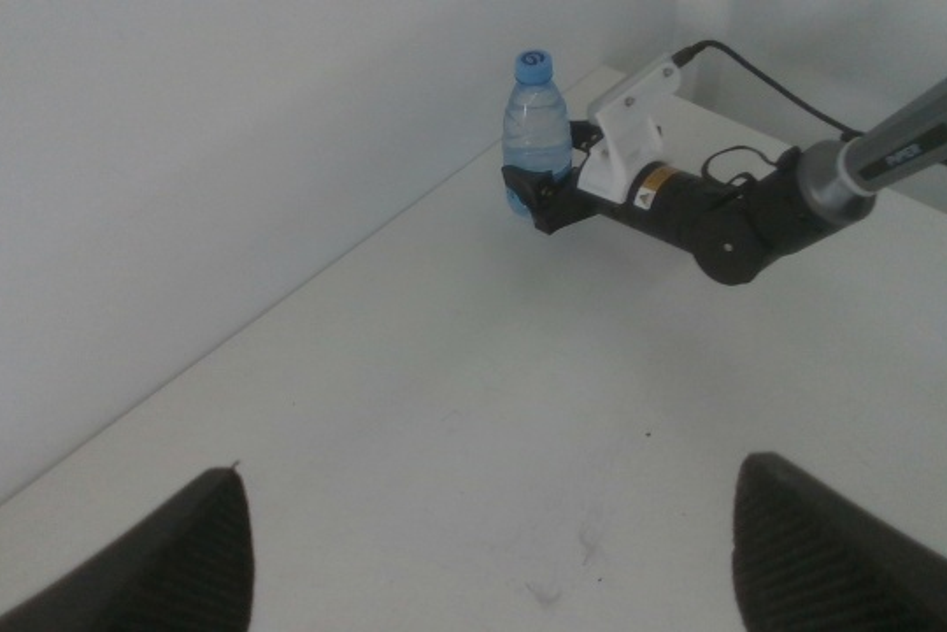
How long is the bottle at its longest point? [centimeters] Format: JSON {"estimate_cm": 10.0}
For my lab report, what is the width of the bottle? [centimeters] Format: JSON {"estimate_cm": 5.3}
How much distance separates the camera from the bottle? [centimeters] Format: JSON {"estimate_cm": 68.1}
